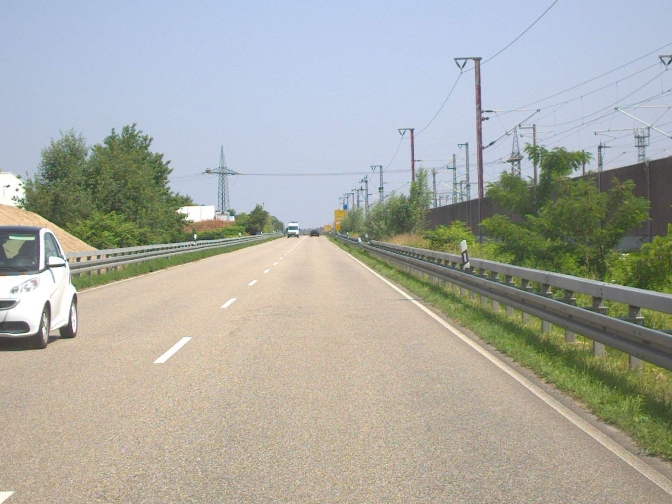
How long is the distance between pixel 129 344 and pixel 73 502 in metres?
11.1

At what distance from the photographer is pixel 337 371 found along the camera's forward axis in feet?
51.2

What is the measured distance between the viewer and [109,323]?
76.1 ft

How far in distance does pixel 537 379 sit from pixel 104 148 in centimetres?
6346

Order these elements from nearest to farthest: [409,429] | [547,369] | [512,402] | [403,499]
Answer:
[403,499] < [409,429] < [512,402] < [547,369]

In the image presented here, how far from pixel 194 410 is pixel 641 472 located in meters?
4.29

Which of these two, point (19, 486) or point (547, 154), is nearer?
point (19, 486)

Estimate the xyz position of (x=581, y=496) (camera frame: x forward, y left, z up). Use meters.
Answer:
(8.58, -1.42, -1.41)

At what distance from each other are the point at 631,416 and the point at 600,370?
115 inches

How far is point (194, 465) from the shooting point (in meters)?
9.51

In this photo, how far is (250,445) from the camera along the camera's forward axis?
10.3 m

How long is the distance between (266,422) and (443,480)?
2.80 meters

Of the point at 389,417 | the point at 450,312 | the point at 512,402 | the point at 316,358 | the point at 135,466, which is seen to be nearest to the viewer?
the point at 135,466

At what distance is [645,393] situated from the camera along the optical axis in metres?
13.3

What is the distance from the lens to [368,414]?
477 inches

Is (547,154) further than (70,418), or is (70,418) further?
(547,154)

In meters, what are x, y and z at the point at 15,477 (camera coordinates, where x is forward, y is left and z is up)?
(8.94, 1.94, -1.35)

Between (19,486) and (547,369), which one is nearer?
(19,486)

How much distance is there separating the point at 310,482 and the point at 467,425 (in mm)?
2891

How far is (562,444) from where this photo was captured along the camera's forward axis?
1058 cm

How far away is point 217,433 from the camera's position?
429 inches

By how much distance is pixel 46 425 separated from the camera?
1129cm

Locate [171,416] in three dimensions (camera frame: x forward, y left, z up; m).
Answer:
(11.77, 1.31, -1.30)
